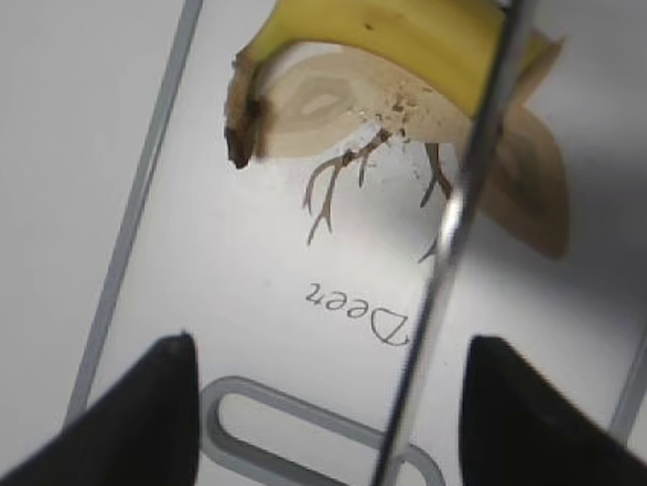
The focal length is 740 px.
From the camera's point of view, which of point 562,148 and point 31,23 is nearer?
point 562,148

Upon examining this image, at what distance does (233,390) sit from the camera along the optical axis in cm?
33.1

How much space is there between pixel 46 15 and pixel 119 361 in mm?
159

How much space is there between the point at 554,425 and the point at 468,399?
0.083ft

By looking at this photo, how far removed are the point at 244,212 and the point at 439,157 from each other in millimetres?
86

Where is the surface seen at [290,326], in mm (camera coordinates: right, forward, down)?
(-14, 322, 36)

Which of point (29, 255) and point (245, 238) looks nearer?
point (245, 238)

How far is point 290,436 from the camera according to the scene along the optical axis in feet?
1.089

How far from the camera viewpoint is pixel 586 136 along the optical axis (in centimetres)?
28.7

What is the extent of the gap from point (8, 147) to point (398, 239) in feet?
0.606

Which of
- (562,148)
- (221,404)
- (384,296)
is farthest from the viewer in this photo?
(221,404)

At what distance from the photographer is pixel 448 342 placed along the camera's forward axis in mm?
309

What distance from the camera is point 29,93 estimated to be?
337 millimetres

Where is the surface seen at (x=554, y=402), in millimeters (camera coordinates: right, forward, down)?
(29, 97, 20)

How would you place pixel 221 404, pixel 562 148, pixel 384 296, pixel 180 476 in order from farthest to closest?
pixel 221 404 → pixel 384 296 → pixel 562 148 → pixel 180 476

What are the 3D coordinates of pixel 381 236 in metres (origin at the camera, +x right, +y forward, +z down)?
(0.024, 0.308, -0.003)

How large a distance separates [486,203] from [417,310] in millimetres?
52

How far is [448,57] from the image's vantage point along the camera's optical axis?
26.4cm

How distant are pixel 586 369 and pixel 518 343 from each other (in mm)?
27

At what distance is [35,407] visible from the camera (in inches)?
14.10

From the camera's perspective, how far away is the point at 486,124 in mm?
292

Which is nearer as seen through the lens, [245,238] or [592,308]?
[592,308]

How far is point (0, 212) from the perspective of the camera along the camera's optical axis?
0.348m
